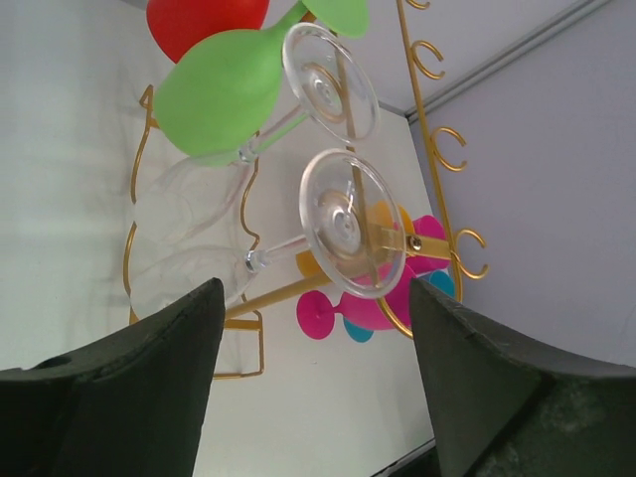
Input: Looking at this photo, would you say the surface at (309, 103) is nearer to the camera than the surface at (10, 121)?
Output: yep
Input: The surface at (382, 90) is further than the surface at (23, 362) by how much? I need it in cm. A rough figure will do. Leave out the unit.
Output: 57
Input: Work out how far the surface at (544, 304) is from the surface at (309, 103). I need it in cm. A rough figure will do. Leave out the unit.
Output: 79
